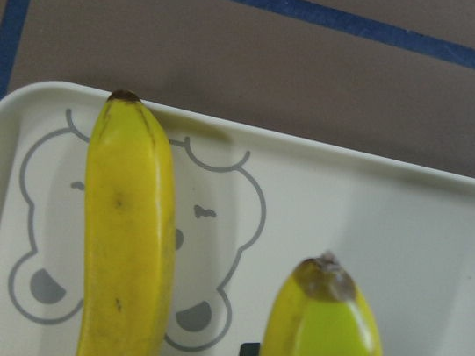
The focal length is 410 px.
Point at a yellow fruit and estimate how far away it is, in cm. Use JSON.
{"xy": [129, 167], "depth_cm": 15.5}
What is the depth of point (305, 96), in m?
0.197
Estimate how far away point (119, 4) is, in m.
0.190
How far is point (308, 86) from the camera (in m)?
0.197
